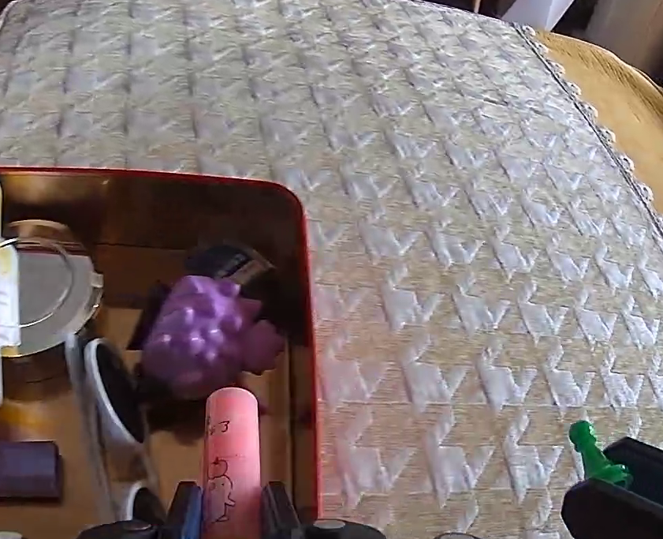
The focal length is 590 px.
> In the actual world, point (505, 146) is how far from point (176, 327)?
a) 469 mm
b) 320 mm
b
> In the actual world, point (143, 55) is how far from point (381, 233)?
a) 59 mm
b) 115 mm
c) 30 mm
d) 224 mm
d
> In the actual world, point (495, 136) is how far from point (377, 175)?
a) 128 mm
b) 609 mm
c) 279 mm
a
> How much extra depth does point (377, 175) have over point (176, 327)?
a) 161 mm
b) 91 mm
a
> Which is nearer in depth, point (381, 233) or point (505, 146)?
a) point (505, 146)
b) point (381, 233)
b
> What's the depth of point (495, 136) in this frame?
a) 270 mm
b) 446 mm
b
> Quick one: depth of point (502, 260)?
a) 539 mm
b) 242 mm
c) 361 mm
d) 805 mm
c
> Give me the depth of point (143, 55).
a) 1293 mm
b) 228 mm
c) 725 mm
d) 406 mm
d
